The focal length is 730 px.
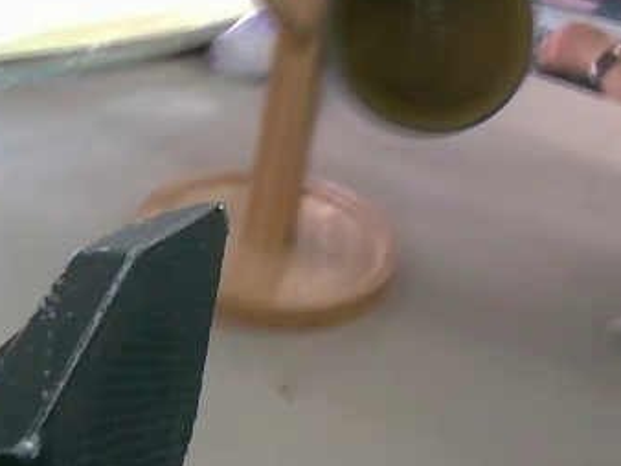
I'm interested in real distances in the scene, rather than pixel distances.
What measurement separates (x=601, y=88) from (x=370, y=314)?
61.5 centimetres

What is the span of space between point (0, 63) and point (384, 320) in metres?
0.32

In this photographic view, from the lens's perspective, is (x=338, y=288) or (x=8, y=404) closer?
(x=8, y=404)

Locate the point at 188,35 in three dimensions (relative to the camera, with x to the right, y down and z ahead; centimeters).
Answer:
(-9.4, -15.4, 57.4)

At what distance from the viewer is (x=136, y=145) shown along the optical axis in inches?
17.67

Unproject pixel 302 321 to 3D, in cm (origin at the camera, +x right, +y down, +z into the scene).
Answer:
(-0.2, 3.7, 31.1)

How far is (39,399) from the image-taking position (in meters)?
0.06

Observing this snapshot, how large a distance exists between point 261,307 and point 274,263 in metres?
0.03

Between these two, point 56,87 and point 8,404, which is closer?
point 8,404

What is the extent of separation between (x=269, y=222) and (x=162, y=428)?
0.26 meters

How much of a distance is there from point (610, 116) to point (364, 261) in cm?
50.3

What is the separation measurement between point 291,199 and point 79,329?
26.8 centimetres

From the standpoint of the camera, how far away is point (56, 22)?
20.35 inches

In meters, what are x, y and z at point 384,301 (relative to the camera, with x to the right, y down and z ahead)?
(0.035, 0.032, 0.341)

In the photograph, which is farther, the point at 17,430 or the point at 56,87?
the point at 56,87

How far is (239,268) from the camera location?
1.067 feet

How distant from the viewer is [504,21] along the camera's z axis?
0.26m

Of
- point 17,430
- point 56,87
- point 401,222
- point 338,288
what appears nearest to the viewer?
point 17,430

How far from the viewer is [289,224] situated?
0.34 m

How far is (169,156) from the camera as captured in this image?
44.0 cm

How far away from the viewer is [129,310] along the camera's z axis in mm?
74

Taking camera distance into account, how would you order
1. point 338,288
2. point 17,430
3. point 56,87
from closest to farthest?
point 17,430
point 338,288
point 56,87

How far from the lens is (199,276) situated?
93 mm
